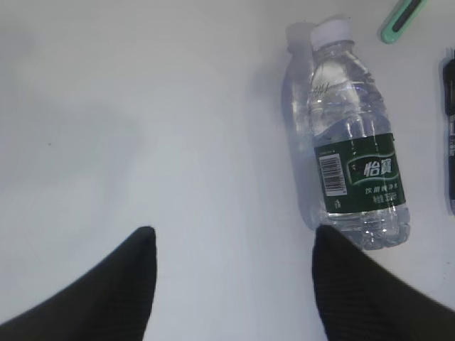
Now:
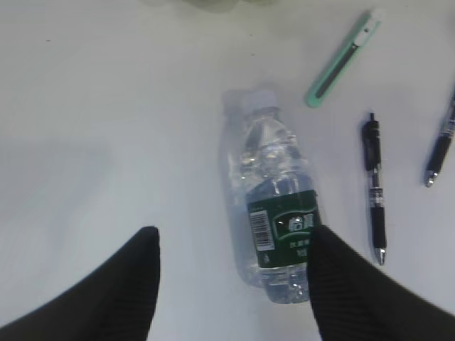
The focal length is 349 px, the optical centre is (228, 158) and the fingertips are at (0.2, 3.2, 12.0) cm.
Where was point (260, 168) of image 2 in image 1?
[330, 110]
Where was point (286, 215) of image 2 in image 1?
[362, 159]
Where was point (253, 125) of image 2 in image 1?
[322, 62]
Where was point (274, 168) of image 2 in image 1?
[346, 109]
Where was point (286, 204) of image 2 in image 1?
[361, 148]
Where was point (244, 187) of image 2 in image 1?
[312, 130]
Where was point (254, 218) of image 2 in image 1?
[324, 162]
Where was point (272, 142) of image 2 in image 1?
[344, 81]
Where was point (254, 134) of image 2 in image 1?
[323, 73]
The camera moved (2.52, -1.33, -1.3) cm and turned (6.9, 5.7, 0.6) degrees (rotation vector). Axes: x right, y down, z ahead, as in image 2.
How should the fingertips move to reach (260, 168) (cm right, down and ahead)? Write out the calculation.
In image 1: (330, 110)
Lens distortion: small
Without the rotation = (330, 110) rotated by (-6.9, -5.7, -0.6) degrees = (292, 152)
Parallax in x = 292 - 260 = 32 px
Pixels from centre = 292 - 228 = 64 px
Depth = (focal length × move right - pixels from centre × move ahead) / parallax = (349 × 2.52 - 64 × (-1.3)) / 32 = (879.48 - (-83.2)) / 32 = 962.68 / 32 = 30.1 cm
Right of the camera = (x - centre x) × depth / focal length = (260 - 228) × 30.1 / 349 = 2.8 cm
Down from the camera = (y - centre y) × depth / focal length = (168 - 158) × 30.1 / 349 = 0.9 cm
Offset = (right, down, depth) - fingertips = (2.8, 0.9, 30.1) - (0.2, 3.2, 12.0) = (2.6, -2.3, 18.1) cm
Is that point where the fingertips would close? no
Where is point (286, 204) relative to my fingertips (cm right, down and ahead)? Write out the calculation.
In image 1: (361, 148)
Lens distortion: small
Without the rotation = (361, 148) rotated by (-6.9, -5.7, -0.6) degrees = (323, 189)
Parallax in x = 323 - 286 = 37 px
Pixels from centre = 323 - 228 = 95 px
Depth = (focal length × move right - pixels from centre × move ahead) / parallax = (349 × 2.52 - 95 × (-1.3)) / 37 = (879.48 - (-123.5)) / 37 = 1002.98 / 37 = 27.1 cm
Right of the camera = (x - centre x) × depth / focal length = (286 - 228) × 27.1 / 349 = 4.5 cm
Down from the camera = (y - centre y) × depth / focal length = (204 - 158) × 27.1 / 349 = 3.6 cm
Offset = (right, down, depth) - fingertips = (4.5, 3.6, 27.1) - (0.2, 3.2, 12.0) = (4.3, 0.4, 15.1) cm
Is that point where the fingertips would close? no
